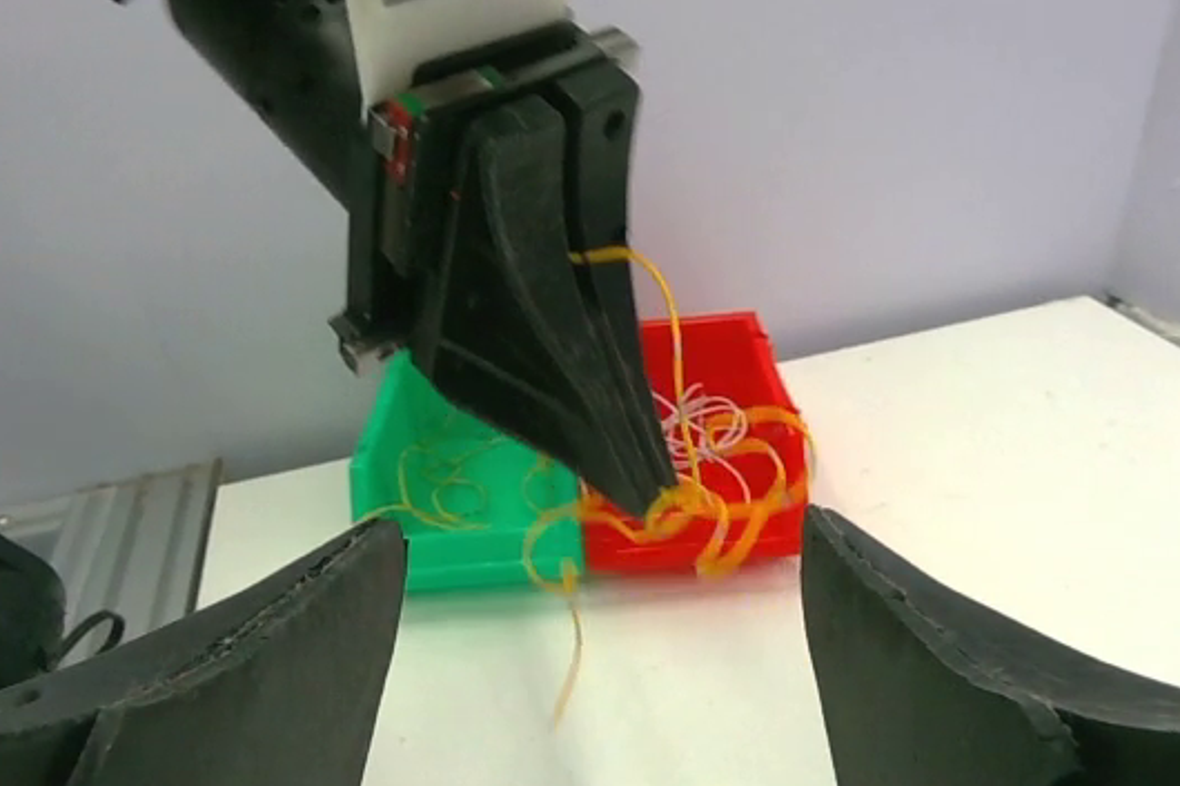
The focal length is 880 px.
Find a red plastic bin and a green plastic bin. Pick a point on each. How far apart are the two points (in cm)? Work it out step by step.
Red plastic bin: pixel (731, 364), depth ~ 57.7 cm
Green plastic bin: pixel (419, 441), depth ~ 57.2 cm
Offset across the image ~ 20.9 cm
Depth offset = 57.7 - 57.2 = 0.5 cm
Straight-line distance = sqrt(offset across the image**2 + depth offset**2) = sqrt(20.9**2 + 0.5**2) = 20.9 cm
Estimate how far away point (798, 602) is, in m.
0.461
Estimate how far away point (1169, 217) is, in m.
0.688
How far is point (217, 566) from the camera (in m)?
0.523
